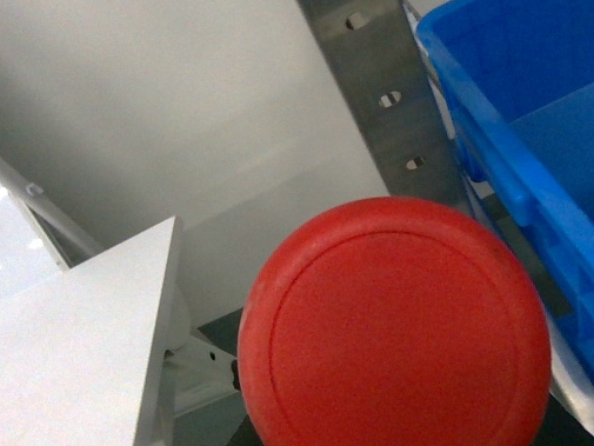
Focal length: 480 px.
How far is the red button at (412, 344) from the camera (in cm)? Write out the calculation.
Physical span ≈ 4.2 cm
Edge pixels: (238, 344), (549, 344)
Span in pixels = 549 - 238 = 311 px
Distance = focal length × physical span / span in pixels = 480 × 4.2 / 311 = 6.5 cm
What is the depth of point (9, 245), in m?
0.85
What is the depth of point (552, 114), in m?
0.51
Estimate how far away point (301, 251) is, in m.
0.06
